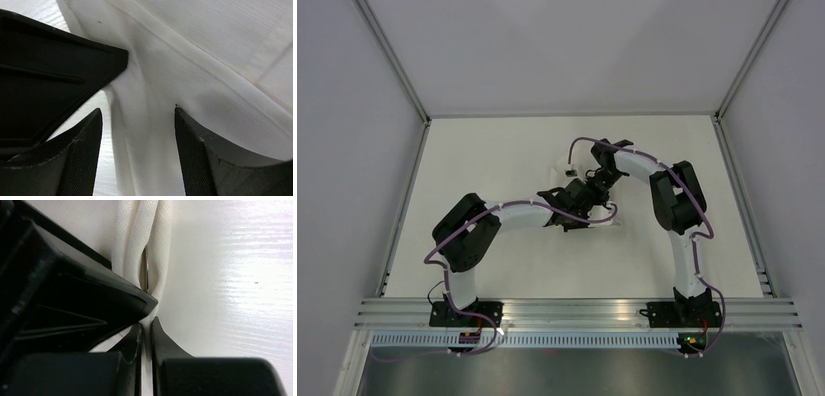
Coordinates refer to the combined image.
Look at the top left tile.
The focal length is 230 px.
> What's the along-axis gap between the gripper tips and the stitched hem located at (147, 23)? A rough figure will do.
It's 0.04 metres.
